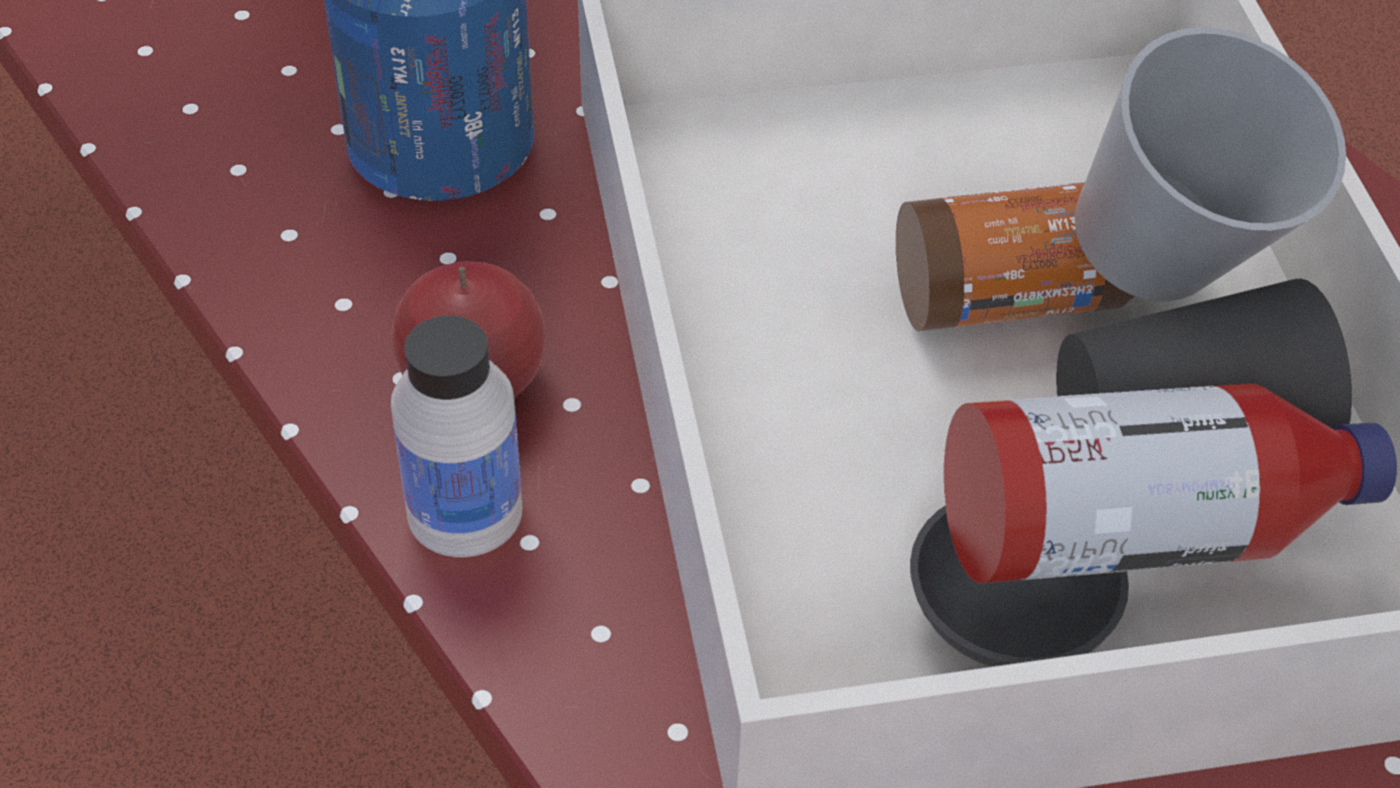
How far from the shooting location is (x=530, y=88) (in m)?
0.910

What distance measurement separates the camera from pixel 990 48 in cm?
96.8

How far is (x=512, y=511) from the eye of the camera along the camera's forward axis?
0.776 m

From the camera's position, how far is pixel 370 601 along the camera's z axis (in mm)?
1580

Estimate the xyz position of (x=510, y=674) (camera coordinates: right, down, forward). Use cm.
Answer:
(-7.1, 10.4, 74.2)

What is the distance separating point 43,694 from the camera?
151.7 cm

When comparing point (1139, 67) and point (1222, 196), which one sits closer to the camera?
point (1139, 67)

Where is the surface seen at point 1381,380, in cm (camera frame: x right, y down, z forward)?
(27.6, -0.5, 80.6)

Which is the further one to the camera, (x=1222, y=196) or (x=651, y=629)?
(x=1222, y=196)

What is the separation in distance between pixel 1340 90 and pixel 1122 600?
1433mm

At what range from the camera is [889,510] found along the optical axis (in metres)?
0.793

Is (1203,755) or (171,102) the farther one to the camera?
(171,102)

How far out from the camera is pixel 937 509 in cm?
79.4

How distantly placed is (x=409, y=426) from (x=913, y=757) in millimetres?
217

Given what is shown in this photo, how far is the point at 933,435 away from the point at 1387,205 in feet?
0.870

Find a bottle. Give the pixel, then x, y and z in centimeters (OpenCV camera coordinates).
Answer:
(456, 440), at (-8.9, 1.7, 72.7)

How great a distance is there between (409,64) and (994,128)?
0.283 m

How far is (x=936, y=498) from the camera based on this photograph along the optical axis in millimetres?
797
